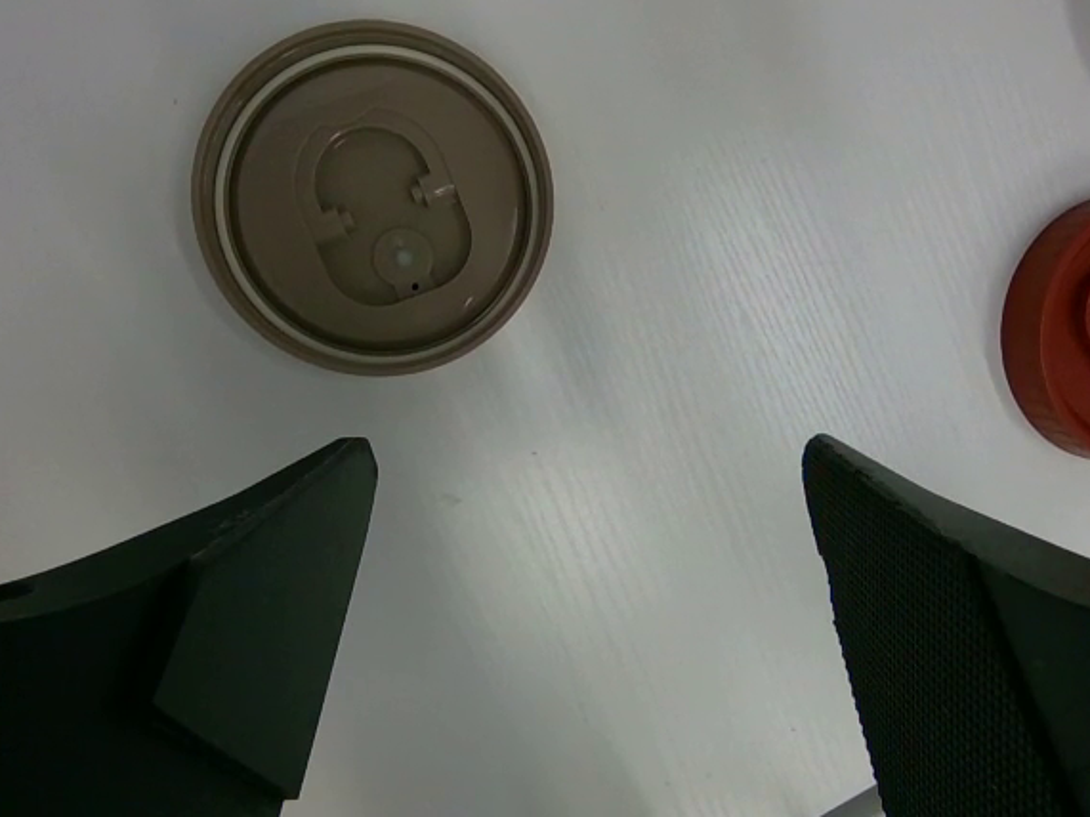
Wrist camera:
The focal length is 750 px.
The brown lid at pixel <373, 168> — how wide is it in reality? 11.6 centimetres
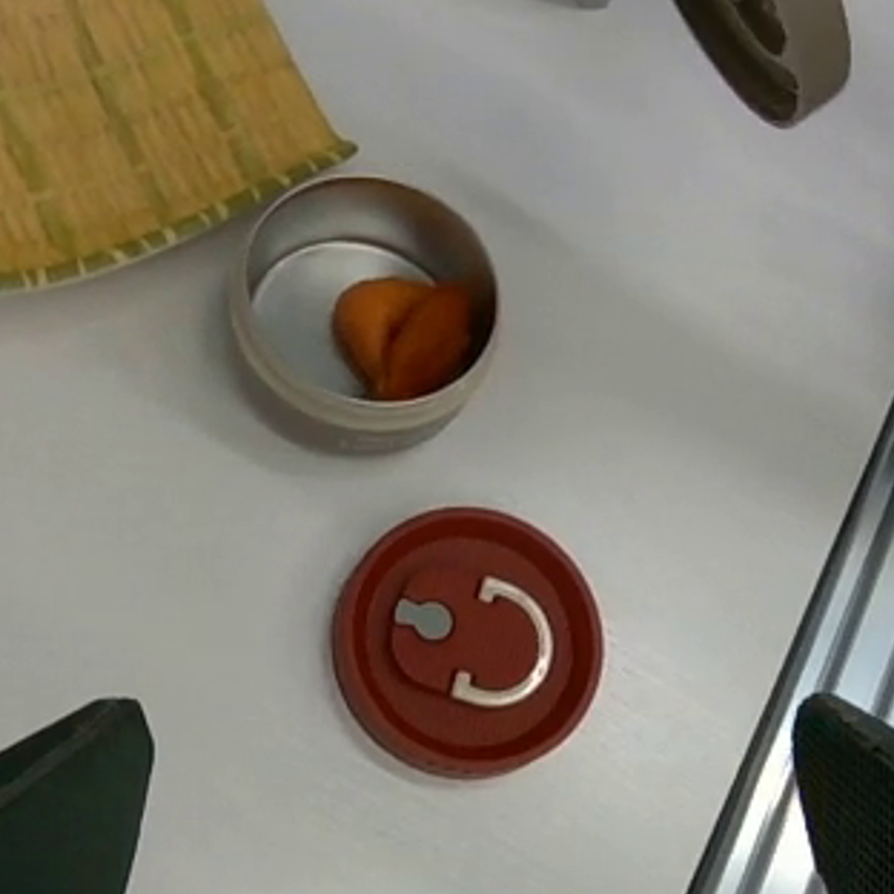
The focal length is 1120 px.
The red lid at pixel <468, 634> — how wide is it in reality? 11.5 centimetres
